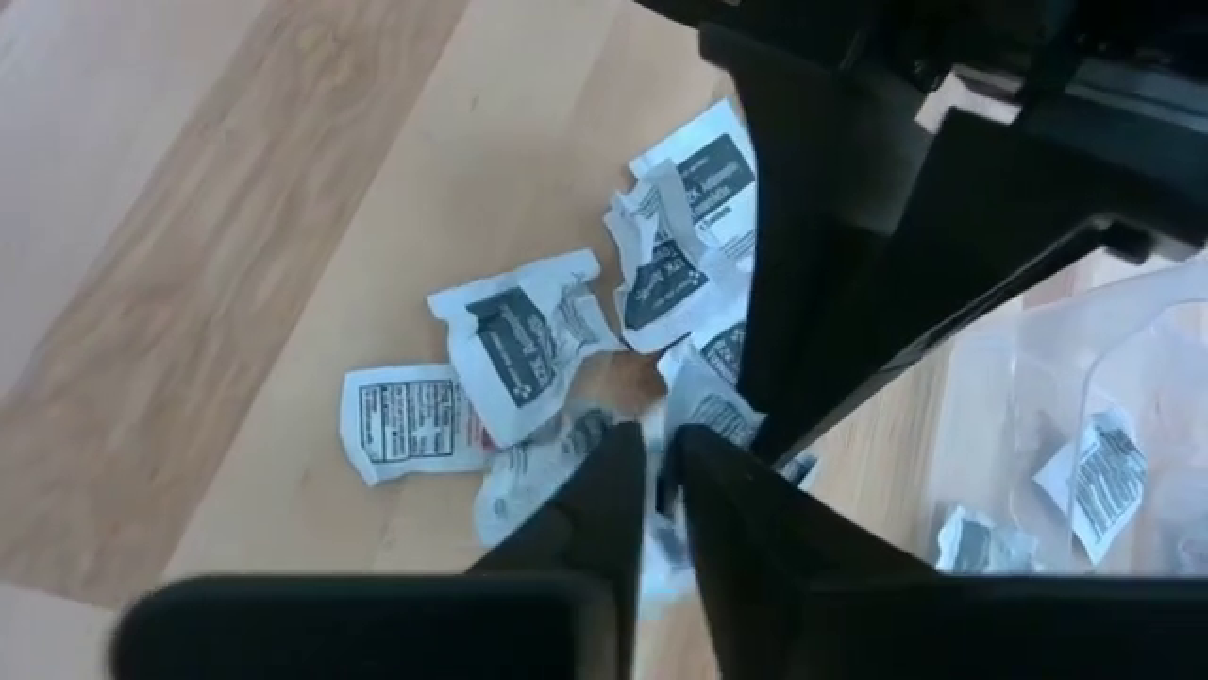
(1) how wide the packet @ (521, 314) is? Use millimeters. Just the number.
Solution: 47
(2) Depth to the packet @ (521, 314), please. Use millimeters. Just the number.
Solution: 179
